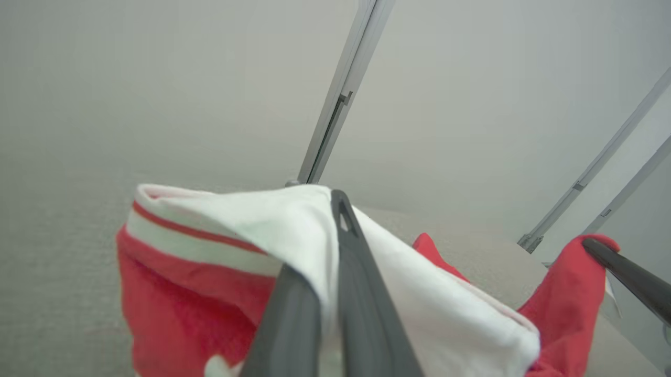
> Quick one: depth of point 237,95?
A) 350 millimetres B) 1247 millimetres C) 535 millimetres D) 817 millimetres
C)
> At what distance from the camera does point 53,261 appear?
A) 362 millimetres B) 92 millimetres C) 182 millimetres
C)
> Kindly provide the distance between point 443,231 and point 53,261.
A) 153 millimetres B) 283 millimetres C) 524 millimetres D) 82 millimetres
C)
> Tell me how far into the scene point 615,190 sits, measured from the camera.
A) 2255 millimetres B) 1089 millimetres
B)
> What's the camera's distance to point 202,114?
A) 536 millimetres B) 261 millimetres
A)
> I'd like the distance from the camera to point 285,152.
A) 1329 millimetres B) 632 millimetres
B)
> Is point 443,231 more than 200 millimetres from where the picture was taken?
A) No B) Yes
B)
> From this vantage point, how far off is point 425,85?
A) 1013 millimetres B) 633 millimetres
B)
